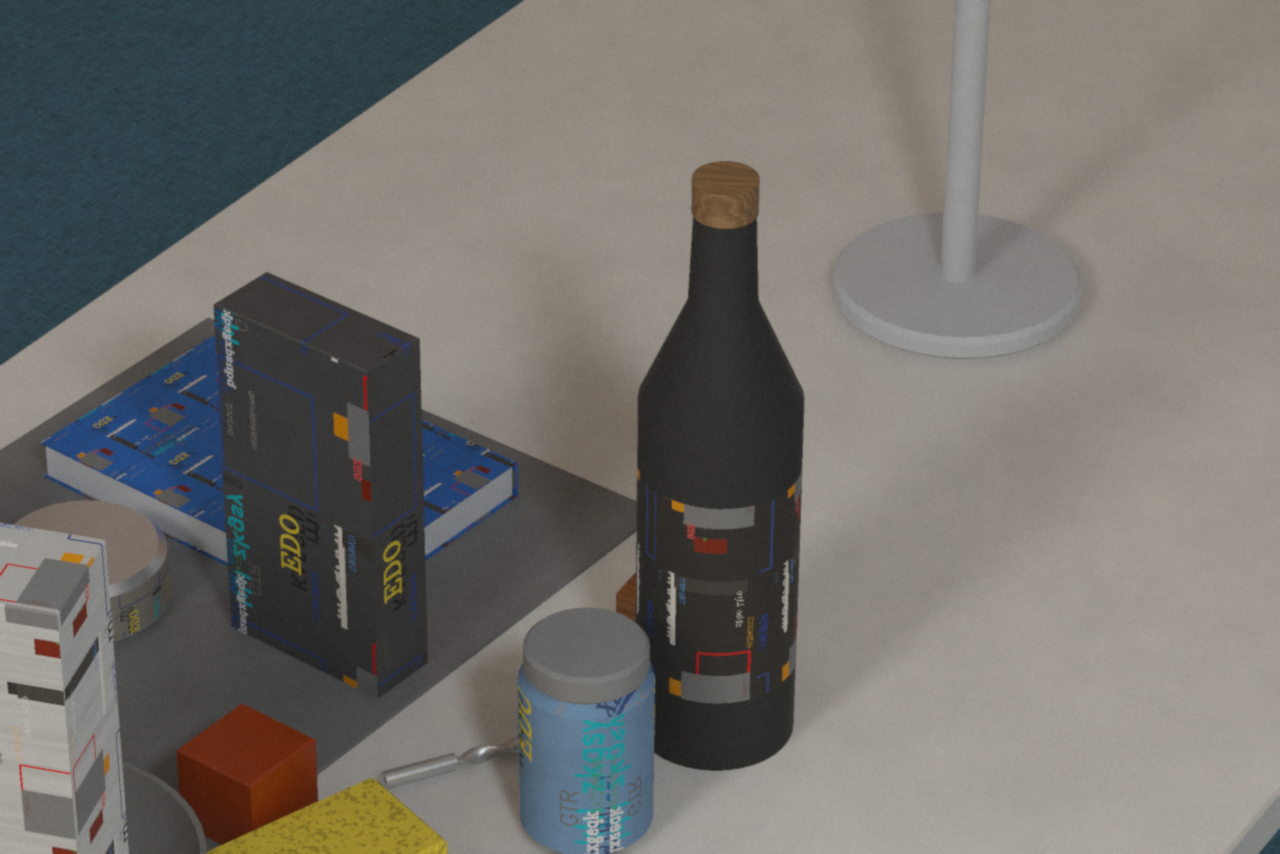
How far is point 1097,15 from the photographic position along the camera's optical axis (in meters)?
2.680

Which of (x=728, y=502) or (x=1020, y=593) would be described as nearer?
(x=728, y=502)

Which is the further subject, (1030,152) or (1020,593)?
(1030,152)

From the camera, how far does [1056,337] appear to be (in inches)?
93.35

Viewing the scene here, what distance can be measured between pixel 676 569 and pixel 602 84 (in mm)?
668

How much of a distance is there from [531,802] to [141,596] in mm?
250

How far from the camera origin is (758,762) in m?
2.056

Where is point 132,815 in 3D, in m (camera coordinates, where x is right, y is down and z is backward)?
(-0.230, 0.176, -1.971)

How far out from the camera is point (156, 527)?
2151 mm

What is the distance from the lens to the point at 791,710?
6.775 feet

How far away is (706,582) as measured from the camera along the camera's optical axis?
6.533 feet

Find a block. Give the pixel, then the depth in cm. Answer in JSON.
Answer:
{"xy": [246, 773], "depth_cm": 197.0}

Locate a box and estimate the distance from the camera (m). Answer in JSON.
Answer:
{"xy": [323, 482], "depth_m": 2.042}

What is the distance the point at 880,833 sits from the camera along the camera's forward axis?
2013 mm

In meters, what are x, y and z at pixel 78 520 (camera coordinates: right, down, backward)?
(-0.278, 0.046, -2.153)

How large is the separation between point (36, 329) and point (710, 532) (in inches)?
72.10

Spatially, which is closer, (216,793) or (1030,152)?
(216,793)

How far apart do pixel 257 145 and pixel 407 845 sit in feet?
6.828

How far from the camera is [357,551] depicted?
6.723 feet
